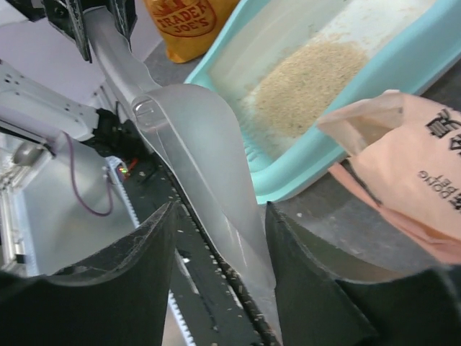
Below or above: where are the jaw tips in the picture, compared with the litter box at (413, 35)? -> below
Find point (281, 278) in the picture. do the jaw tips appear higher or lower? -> higher
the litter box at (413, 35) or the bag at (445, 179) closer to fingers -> bag
